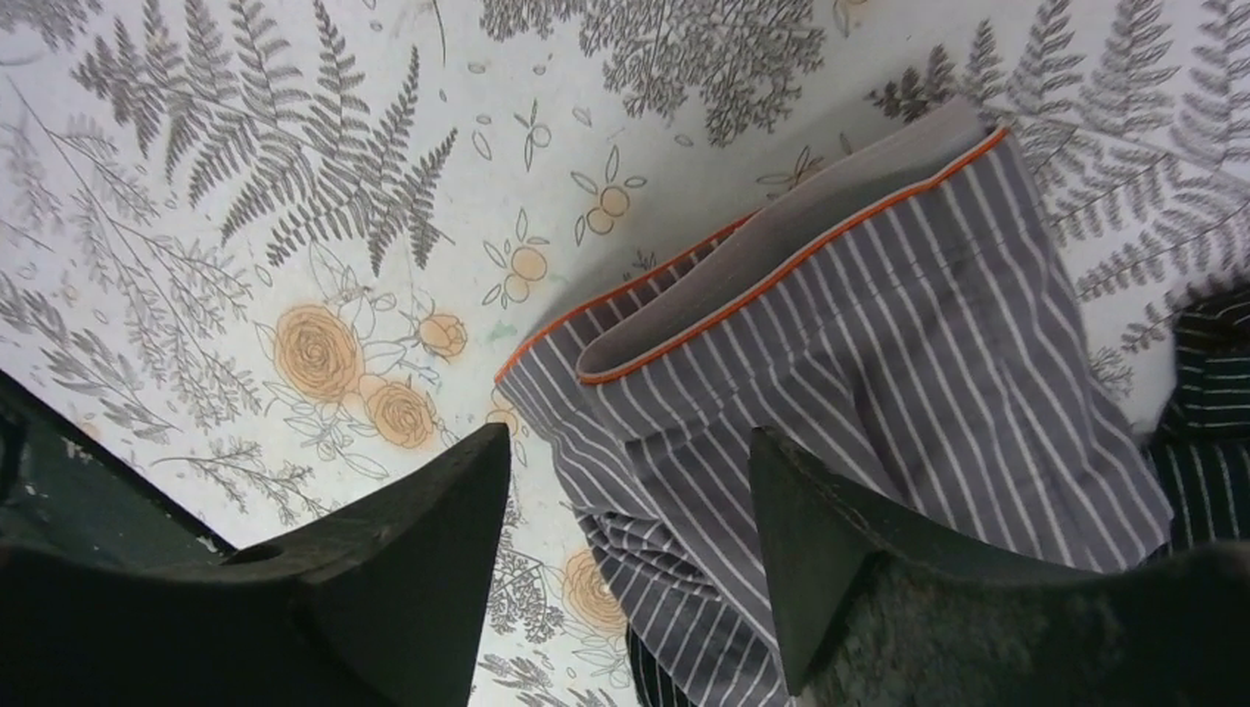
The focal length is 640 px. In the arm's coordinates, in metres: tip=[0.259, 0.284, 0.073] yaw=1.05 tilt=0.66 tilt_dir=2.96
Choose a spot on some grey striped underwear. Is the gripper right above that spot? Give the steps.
Grey striped underwear: at (861, 323)
Where the gripper would land: (643, 412)
Error right in the image ≈ 0.054 m
Error up in the image ≈ 0.021 m
Image right, in the arm's axes = (cos(yaw), sin(yaw)) = (cos(1.05), sin(1.05)) = (0.498, 0.867)
Image up, in the arm's axes = (-sin(yaw), cos(yaw)) = (-0.867, 0.498)
Move = error right × image right + error up × image up = 0.054 × (0.498, 0.867) + 0.021 × (-0.867, 0.498) = (0.009, 0.057) m
Goal = tip + move = (0.259, 0.284) + (0.009, 0.057) = (0.268, 0.341) m
Distance to move = √(0.009² + 0.057²) = 0.058 m
Lined up (within 0.02 m)? 0.058 ≥ 0.02, so no
